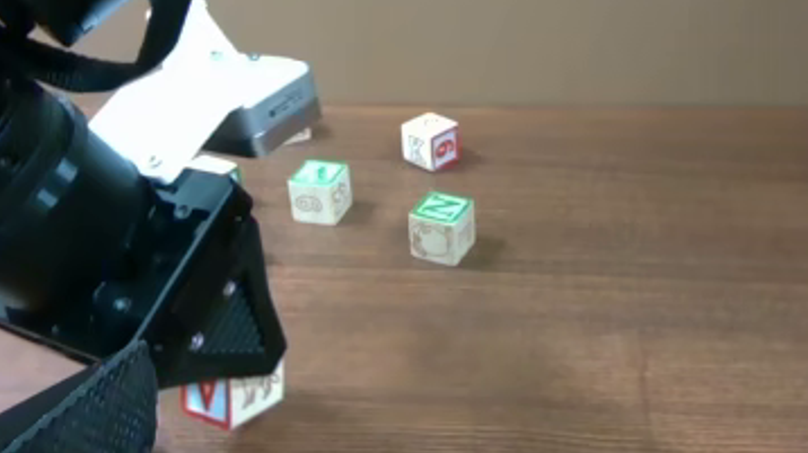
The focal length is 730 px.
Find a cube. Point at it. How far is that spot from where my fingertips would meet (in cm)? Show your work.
Where the fingertips would meet: pixel (508, 391), depth ~ 9.5 cm
Cube: pixel (443, 215), depth ~ 42.4 cm
Forward = object depth - fingertip depth = 42.4 - 9.5 = 32.9 cm
Right of the fingertips ~ -3.8 cm
Down from the fingertips ~ 1.9 cm
Straight-line distance = sqrt(forward**2 + right**2 + down**2) = sqrt(32.9**2 + (-3.8)**2 + 1.9**2) = 33.2 cm
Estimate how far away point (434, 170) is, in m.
0.532
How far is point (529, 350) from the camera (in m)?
0.365
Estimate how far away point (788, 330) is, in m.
0.378
